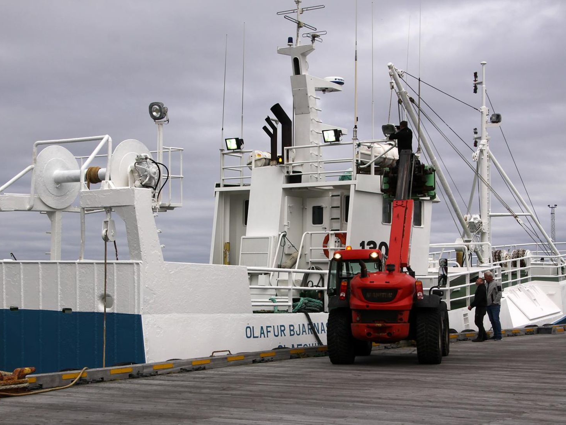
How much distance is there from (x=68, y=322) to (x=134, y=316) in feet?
4.79

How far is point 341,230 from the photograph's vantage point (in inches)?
673

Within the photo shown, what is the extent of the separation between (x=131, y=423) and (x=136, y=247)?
500 centimetres

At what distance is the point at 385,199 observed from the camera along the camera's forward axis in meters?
17.4

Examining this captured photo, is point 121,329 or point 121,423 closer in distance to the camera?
point 121,423

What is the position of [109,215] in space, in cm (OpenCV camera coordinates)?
(-278, 5, 1201)

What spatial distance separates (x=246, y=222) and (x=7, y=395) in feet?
34.5

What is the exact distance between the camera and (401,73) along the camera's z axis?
22830 millimetres

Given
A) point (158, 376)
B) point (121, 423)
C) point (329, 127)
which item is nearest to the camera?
point (121, 423)

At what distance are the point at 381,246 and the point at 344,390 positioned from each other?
7.77 meters

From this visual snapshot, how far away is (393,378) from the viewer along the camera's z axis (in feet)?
33.5

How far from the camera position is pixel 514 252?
88.9ft

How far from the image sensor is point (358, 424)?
661 centimetres

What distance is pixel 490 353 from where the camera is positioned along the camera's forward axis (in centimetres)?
1431

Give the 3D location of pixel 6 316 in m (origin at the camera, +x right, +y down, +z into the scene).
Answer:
(-4.80, 1.80, 13.00)

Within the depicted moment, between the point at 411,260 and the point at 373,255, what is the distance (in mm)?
6054

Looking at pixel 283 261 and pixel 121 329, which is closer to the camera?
pixel 121 329

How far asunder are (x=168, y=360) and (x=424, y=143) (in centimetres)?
1366

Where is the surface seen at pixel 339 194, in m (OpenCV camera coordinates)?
(1.32, -0.42, 17.40)

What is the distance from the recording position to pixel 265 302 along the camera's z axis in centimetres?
1452

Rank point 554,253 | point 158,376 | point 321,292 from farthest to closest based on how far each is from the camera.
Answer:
point 554,253 → point 321,292 → point 158,376

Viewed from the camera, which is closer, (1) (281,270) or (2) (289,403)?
(2) (289,403)

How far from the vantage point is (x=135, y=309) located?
450 inches
